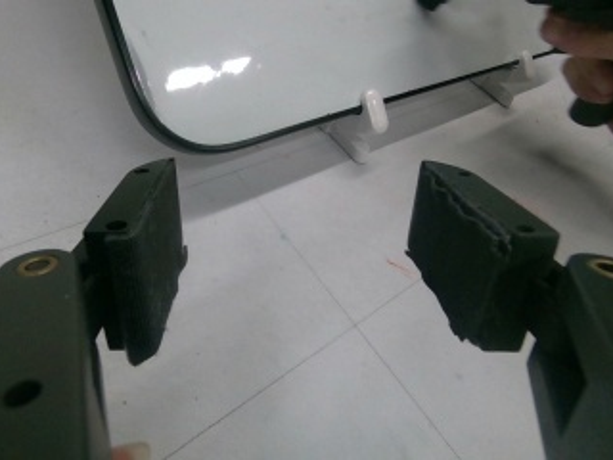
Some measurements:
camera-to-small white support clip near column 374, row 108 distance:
21.5 centimeters
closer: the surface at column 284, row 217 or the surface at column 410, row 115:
the surface at column 284, row 217
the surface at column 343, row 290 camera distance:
18.3 centimeters
